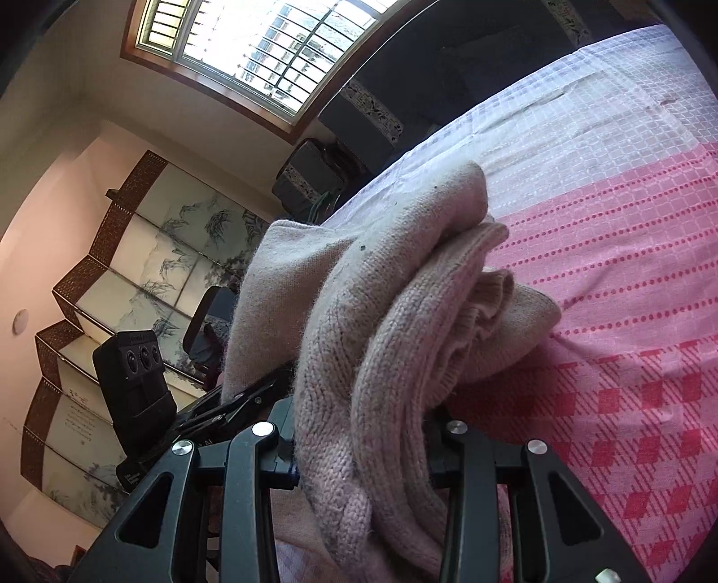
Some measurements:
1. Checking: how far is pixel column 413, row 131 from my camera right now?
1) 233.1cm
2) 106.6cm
2
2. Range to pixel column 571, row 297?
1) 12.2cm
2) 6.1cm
1
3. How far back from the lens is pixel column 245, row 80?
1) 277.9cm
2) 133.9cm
2
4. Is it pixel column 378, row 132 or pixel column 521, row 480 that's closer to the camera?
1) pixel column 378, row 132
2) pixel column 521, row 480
2
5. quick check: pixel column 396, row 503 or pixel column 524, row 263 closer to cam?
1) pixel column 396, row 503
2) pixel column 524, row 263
1
